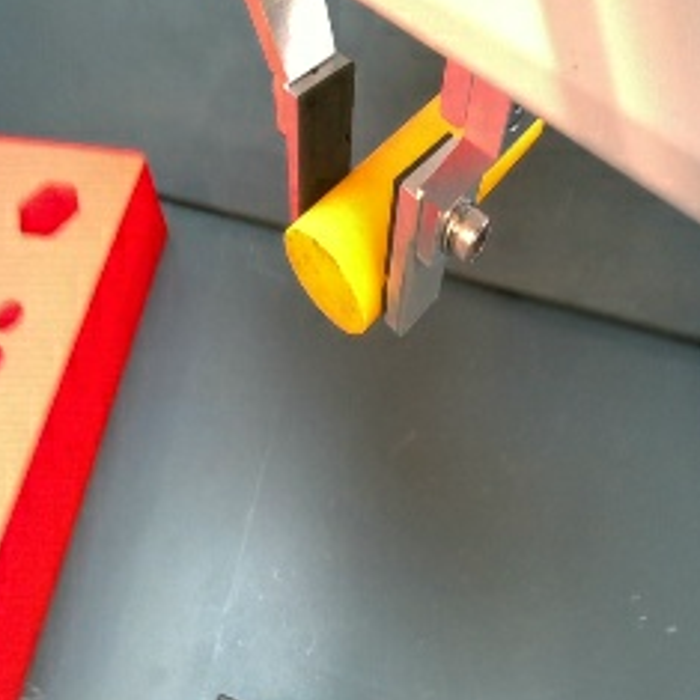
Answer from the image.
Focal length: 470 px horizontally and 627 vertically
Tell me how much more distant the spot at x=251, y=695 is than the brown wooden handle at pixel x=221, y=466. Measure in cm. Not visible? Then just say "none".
none

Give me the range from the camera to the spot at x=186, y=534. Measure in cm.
23.4cm.

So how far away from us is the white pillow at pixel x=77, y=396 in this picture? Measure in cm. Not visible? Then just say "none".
none

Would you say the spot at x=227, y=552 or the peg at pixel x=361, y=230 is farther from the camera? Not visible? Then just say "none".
The spot at x=227, y=552.

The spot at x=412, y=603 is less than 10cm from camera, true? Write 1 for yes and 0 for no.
0

